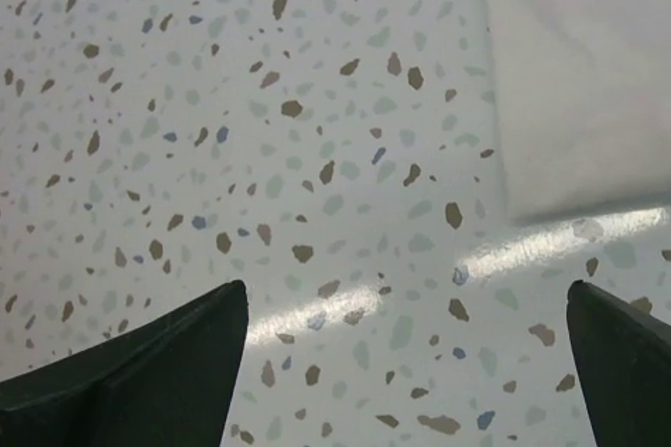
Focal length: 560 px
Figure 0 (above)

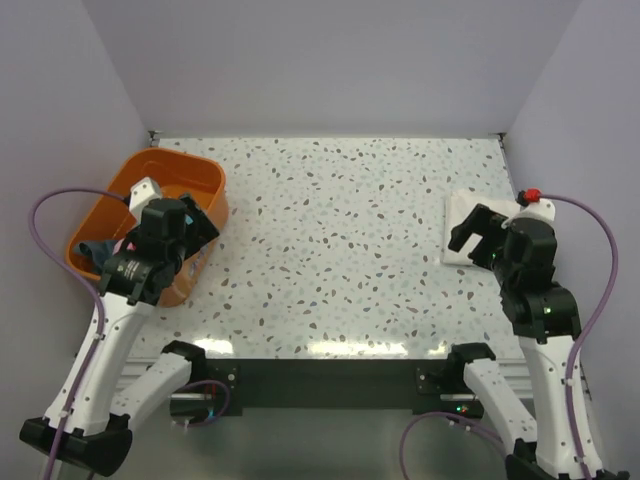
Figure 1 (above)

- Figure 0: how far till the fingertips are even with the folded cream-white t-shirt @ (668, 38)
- 23.9 cm.
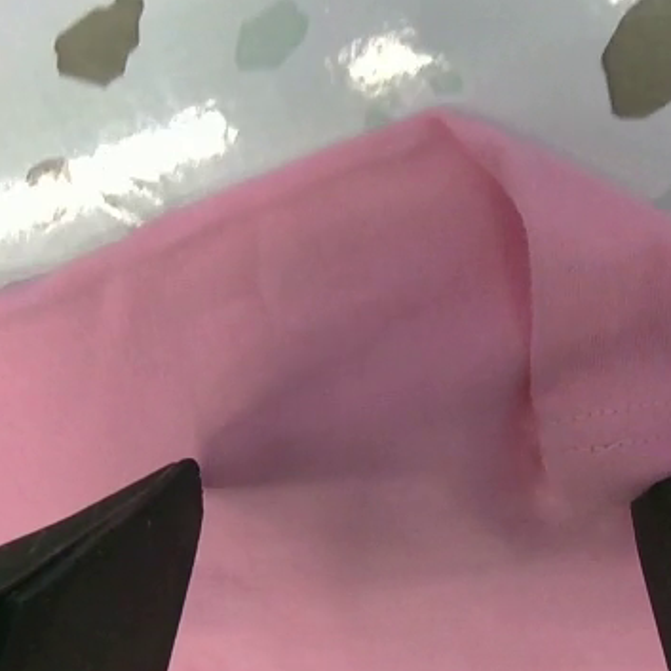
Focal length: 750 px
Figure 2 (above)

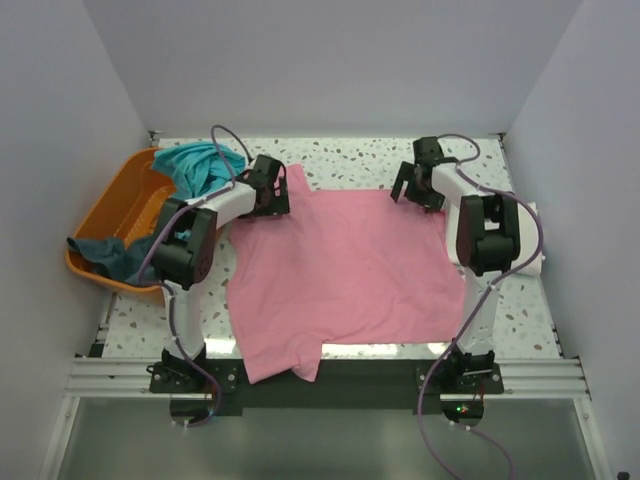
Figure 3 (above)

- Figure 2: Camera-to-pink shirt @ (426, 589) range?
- 16.2 cm.
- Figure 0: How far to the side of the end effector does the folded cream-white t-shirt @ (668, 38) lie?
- Right 16.7 cm.
